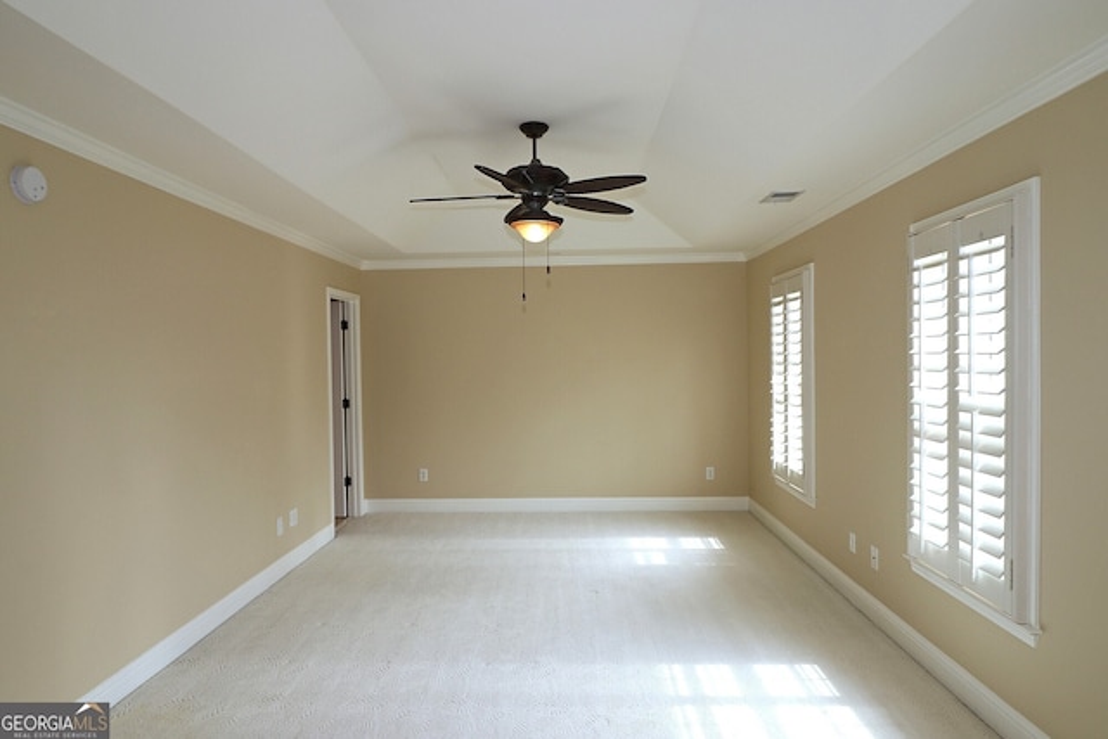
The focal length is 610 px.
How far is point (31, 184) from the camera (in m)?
2.383
